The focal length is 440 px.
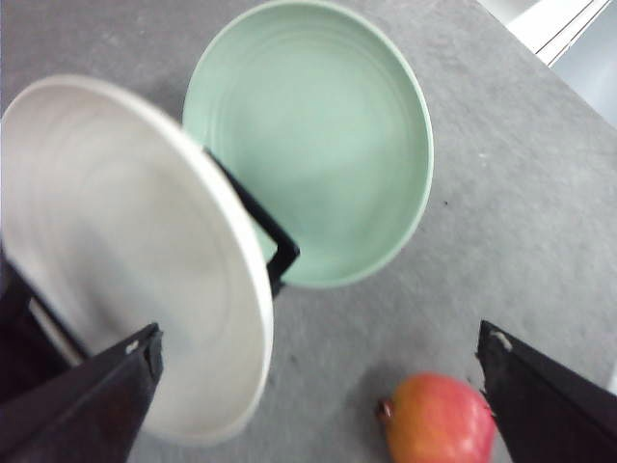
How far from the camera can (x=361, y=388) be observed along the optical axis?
37.2cm

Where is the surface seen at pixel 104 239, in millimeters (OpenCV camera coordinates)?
(-133, 6, 271)

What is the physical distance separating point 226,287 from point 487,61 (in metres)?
0.59

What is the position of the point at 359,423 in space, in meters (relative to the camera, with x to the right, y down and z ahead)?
(0.031, 0.158, 0.359)

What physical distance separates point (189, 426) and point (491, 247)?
372mm

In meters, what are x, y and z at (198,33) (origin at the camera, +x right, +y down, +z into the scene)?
(-0.135, -0.216, 0.483)

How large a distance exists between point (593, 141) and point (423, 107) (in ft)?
1.67

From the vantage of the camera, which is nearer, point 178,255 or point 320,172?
point 178,255

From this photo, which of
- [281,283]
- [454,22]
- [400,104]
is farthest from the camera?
[454,22]

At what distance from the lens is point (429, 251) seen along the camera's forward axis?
461 millimetres

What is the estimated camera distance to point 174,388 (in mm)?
258

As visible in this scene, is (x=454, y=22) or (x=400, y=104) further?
(x=454, y=22)

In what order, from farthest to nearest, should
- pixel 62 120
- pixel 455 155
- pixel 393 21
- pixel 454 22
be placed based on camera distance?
pixel 454 22 → pixel 393 21 → pixel 455 155 → pixel 62 120

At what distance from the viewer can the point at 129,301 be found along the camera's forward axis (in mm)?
276

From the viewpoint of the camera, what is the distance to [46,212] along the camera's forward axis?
270mm

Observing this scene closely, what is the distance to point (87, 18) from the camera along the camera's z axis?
1.450 ft

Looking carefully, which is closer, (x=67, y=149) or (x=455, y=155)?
(x=67, y=149)

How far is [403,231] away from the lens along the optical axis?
1.011 ft

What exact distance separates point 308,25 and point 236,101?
0.09 metres

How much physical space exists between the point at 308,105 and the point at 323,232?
0.10 m

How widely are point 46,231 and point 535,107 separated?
2.077 feet

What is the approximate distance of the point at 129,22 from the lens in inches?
18.03

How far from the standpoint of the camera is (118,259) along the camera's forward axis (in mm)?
272
